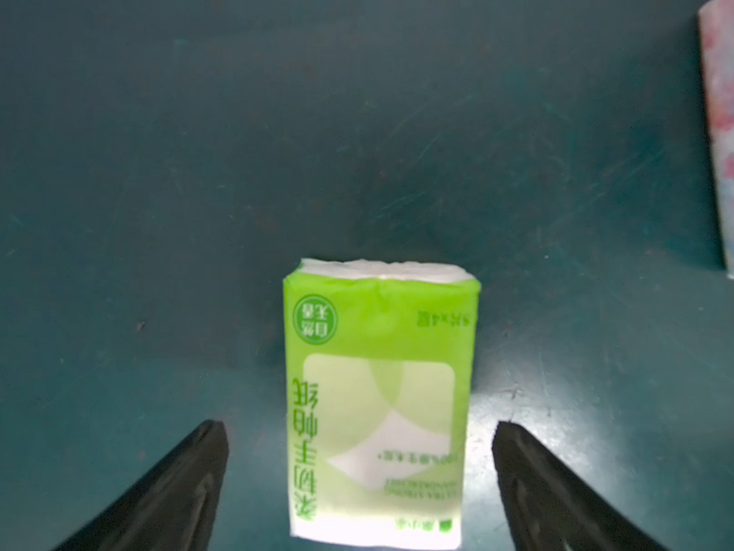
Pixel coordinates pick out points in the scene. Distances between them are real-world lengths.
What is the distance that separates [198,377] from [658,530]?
0.569ft

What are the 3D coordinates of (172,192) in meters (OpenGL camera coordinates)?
(-0.067, 0.027, -0.104)

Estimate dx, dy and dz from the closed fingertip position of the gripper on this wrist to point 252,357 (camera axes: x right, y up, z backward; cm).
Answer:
(-4.0, 2.1, -1.6)

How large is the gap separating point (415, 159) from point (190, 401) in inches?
4.58

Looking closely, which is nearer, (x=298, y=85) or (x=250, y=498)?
(x=298, y=85)

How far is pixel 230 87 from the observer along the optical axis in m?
0.097

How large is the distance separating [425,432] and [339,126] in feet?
0.286

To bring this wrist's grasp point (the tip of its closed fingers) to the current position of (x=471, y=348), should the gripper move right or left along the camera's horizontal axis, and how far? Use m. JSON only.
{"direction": "right", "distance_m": 0.028}

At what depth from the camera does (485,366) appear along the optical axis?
107mm

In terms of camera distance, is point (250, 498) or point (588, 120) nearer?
point (588, 120)

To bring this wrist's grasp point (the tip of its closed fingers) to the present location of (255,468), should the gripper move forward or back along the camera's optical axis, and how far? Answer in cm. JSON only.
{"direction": "forward", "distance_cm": 2.4}

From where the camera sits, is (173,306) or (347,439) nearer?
(347,439)

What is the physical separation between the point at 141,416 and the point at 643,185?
0.623 ft

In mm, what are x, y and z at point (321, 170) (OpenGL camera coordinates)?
(-15, 32, -100)

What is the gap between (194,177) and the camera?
4.05 inches

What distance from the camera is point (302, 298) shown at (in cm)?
7.8

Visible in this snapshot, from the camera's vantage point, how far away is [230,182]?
102 millimetres

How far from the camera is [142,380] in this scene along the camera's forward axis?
117 mm

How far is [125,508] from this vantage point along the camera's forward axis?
0.063 metres

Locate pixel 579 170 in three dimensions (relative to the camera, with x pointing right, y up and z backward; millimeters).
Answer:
(65, 30, -95)

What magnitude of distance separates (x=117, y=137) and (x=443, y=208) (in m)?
0.112

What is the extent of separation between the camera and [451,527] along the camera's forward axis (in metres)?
0.085

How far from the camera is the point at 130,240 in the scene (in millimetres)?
108

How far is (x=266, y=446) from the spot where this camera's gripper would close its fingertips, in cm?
4.5

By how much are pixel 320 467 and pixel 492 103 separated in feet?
0.361
